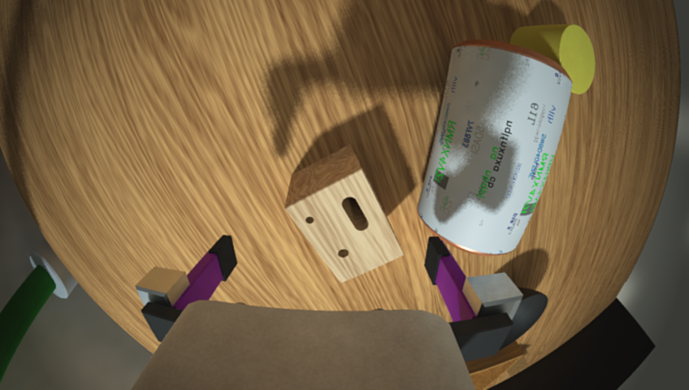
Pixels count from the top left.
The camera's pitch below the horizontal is 62 deg.
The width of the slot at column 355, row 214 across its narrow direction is 0.8 cm.
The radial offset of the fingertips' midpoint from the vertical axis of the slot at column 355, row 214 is 1.8 cm.
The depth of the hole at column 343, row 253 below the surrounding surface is 0.6 cm.
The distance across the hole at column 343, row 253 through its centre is 0.6 cm.
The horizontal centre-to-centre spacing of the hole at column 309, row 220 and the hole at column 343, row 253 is 3.0 cm.
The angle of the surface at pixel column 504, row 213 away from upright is 75 deg.
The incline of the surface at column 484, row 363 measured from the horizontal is 89 deg.
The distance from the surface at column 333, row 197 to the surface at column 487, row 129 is 8.2 cm.
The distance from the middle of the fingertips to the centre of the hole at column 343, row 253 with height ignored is 2.0 cm.
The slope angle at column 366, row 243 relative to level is 0 deg.
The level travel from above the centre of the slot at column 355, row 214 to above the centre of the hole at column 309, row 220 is 2.4 cm.
